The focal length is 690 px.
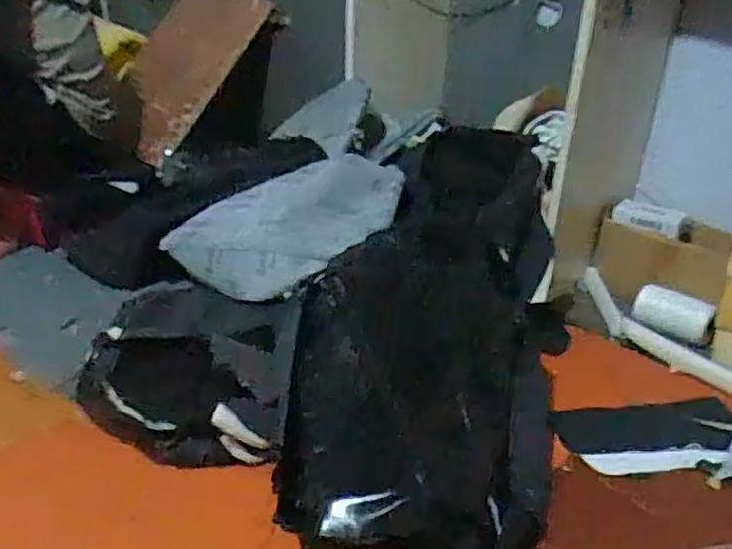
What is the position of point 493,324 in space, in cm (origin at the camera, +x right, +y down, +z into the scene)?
(18.5, 7.3, 97.4)

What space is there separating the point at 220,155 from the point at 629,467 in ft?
3.29

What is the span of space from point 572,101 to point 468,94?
0.775 feet

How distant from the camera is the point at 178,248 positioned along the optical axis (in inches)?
44.09

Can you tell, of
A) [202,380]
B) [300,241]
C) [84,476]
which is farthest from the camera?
[300,241]

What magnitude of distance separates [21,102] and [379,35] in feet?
1.96

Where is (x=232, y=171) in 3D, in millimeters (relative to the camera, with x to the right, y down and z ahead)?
(-259, -199, 1455)

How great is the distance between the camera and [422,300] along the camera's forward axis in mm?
945

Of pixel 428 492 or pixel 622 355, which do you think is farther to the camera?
pixel 622 355

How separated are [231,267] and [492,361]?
16.75 inches

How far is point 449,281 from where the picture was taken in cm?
97.6

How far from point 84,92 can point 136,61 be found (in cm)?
61.1

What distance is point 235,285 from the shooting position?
1.09 meters

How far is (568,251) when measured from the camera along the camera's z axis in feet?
4.04

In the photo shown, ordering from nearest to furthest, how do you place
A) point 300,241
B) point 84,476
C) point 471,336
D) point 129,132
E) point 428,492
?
1. point 428,492
2. point 84,476
3. point 471,336
4. point 300,241
5. point 129,132

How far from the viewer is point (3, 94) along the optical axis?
4.011 ft

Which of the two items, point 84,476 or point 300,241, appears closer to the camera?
point 84,476

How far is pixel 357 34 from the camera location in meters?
1.21

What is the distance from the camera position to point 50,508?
73.3cm

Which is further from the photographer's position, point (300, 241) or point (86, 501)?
point (300, 241)

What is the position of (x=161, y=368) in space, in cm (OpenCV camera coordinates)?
(-24.1, 11.5, 85.6)

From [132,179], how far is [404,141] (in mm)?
494

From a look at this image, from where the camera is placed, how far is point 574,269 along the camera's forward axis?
124.5cm
